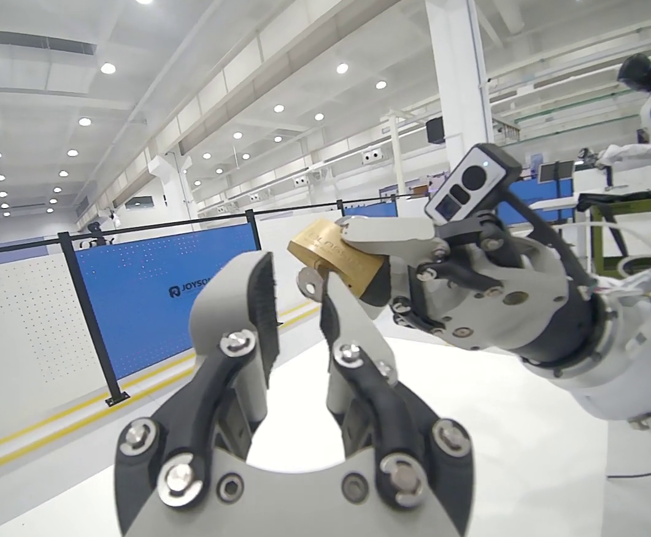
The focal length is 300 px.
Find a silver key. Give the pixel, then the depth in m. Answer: [309, 280], 0.16 metres
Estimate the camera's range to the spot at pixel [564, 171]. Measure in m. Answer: 4.56
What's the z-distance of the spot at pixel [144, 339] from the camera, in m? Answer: 1.97
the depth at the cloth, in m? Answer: Cloth not visible
